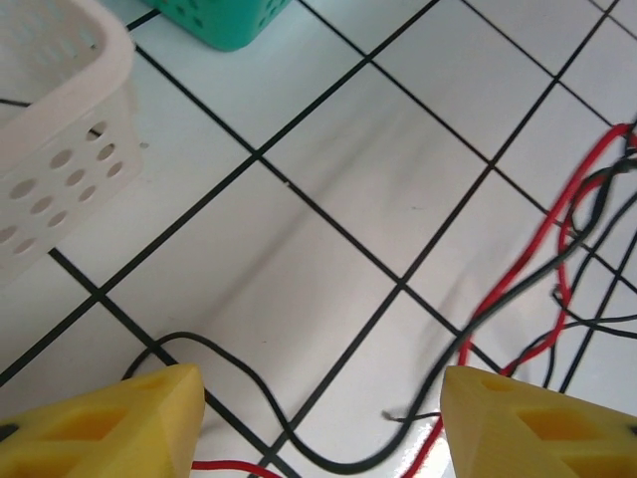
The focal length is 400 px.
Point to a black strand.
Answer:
(266, 388)

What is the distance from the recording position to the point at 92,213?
17.5cm

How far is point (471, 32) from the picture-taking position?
270 millimetres

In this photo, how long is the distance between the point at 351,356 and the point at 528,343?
0.098 m

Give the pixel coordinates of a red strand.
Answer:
[541,230]

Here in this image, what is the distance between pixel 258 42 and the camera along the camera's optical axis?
0.227m

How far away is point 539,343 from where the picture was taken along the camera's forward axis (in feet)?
0.684

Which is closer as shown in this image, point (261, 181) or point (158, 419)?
point (158, 419)

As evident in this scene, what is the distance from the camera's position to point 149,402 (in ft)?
0.237

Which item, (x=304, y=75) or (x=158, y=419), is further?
(x=304, y=75)

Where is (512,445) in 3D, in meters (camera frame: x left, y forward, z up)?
(-0.031, 0.063, -0.033)

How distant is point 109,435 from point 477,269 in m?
0.194

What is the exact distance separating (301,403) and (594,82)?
30.2 cm

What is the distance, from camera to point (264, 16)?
0.205 meters

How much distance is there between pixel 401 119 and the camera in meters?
0.233

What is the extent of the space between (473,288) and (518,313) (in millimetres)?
28

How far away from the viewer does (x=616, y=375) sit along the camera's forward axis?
21.2 centimetres

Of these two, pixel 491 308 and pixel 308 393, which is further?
pixel 491 308

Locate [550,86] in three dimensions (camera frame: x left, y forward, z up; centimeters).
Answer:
(-16.4, 27.2, 10.8)
